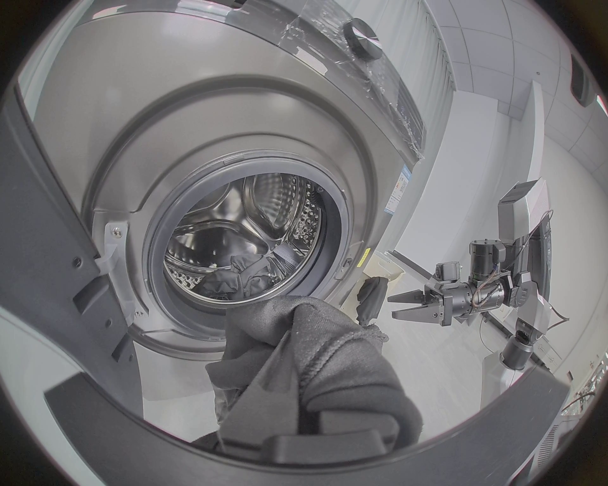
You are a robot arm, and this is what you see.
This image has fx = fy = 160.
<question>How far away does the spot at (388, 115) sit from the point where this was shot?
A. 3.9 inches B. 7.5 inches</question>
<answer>B. 7.5 inches</answer>
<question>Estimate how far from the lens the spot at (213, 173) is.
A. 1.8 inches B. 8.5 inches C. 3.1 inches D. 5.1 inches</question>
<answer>D. 5.1 inches</answer>
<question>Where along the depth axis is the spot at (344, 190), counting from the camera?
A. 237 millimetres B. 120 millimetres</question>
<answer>A. 237 millimetres</answer>
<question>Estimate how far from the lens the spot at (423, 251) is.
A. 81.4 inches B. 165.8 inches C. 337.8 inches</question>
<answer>A. 81.4 inches</answer>
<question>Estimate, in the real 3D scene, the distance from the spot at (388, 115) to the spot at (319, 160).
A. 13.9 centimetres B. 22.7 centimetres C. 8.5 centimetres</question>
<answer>A. 13.9 centimetres</answer>
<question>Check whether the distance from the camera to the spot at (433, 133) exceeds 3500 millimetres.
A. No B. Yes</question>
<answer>A. No</answer>
